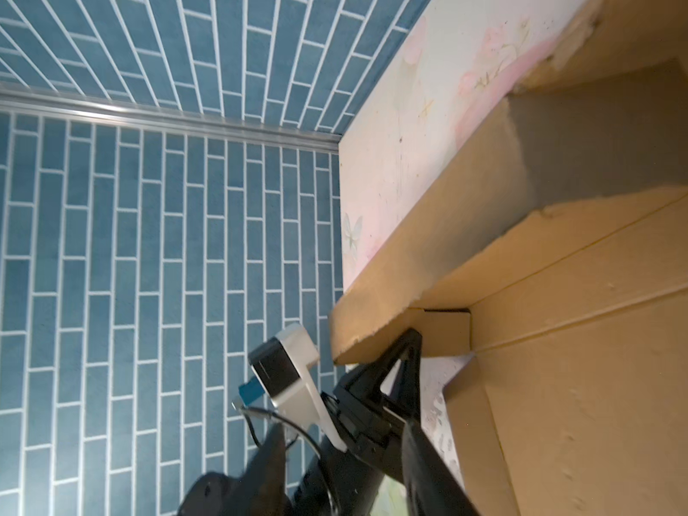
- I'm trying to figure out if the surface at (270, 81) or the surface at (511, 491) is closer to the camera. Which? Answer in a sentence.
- The surface at (511, 491) is closer to the camera.
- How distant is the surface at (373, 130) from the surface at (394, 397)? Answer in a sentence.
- The distance is about 41.3 cm.
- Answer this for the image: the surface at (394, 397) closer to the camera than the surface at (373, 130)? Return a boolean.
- true
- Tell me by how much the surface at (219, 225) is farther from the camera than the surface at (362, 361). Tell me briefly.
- 39.9 cm, approximately.
